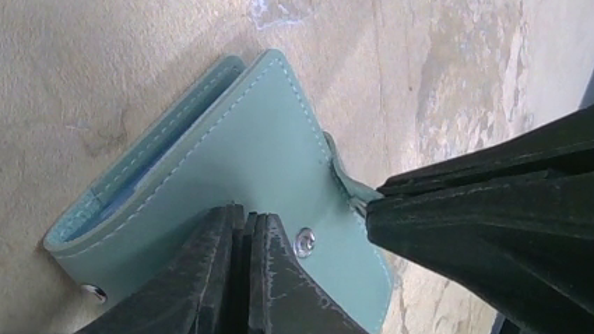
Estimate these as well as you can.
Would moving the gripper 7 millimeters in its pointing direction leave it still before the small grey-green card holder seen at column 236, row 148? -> yes
